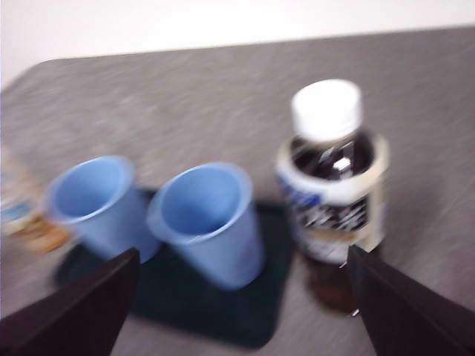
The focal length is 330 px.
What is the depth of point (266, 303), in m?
0.311
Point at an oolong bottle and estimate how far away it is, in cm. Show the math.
Pixel: (333, 193)
Endpoints: (275, 166), (384, 175)
Span in the image = sqrt((384 - 275)^2 + (175 - 166)^2) = 109 px
Real span ≈ 6.0 cm
Depth = focal length * real span / span in the image = 330 * 6.0 / 109 = 18.2 cm
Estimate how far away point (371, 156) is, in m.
0.177
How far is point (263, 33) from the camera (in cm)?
67.4
